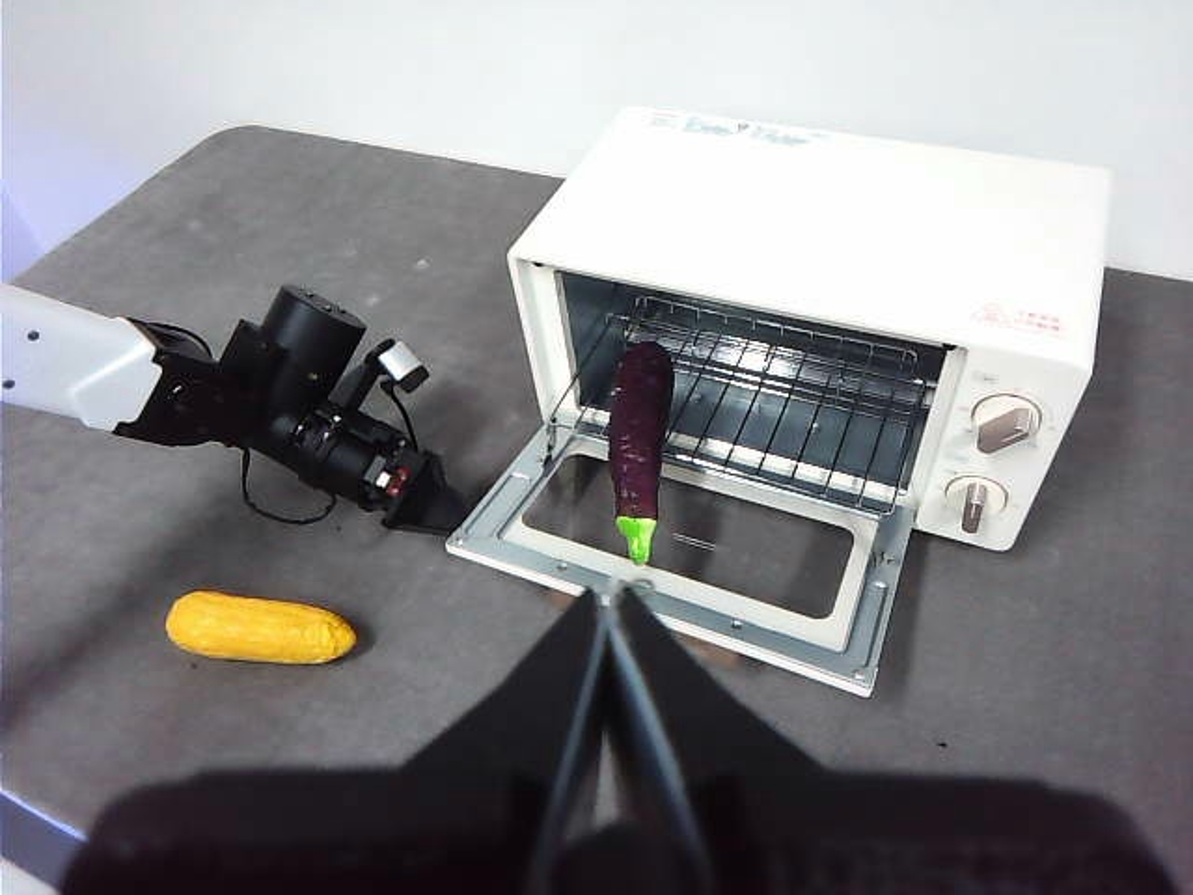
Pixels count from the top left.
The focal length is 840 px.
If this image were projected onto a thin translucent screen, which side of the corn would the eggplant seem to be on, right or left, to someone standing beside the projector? right
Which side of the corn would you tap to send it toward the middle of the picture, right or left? left
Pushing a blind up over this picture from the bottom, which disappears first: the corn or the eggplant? the corn
